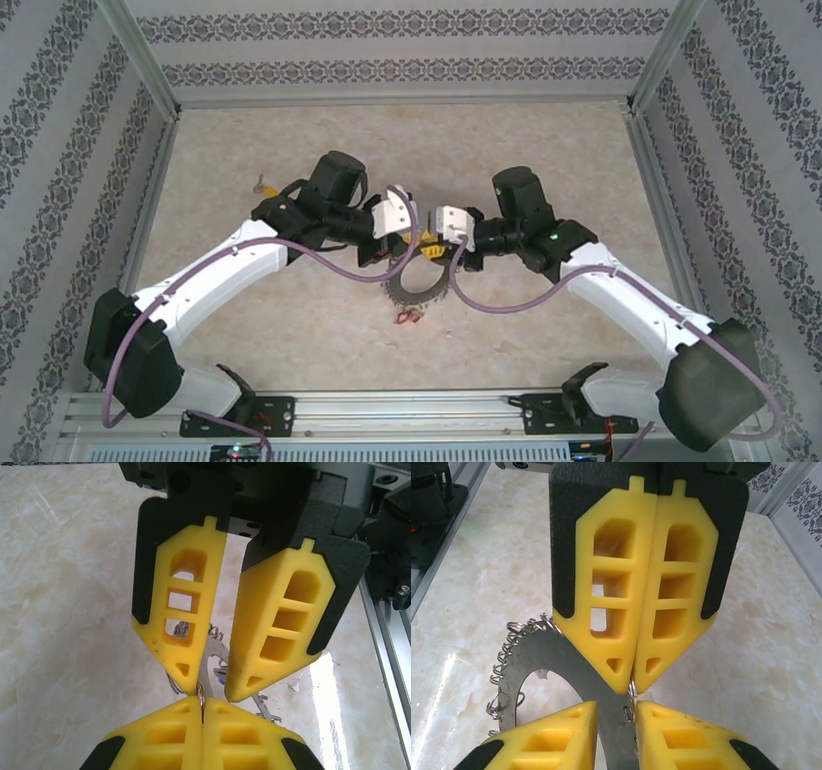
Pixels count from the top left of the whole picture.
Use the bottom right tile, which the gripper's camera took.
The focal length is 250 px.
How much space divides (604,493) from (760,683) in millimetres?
391

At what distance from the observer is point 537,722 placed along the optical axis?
0.073 m

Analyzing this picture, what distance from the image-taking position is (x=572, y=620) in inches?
2.76

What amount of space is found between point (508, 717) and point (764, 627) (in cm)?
42.6

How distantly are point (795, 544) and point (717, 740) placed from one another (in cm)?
76.7

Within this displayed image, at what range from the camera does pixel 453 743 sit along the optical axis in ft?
0.774

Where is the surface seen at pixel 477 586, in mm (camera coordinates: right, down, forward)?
(-188, -43, 340)

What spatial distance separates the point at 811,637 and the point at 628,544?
20.50 inches

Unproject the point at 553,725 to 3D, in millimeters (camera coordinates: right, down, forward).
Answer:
(-18, 31, 72)

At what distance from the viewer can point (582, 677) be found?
0.117m

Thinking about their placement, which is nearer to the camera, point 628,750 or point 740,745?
point 740,745

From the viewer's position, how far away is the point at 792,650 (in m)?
0.419

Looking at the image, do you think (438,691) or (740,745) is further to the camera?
(438,691)

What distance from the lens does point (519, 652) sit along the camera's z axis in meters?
0.140

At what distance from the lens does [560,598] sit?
67mm

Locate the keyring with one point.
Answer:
(540, 651)

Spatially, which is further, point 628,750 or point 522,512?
point 522,512

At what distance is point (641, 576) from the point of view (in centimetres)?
6.9
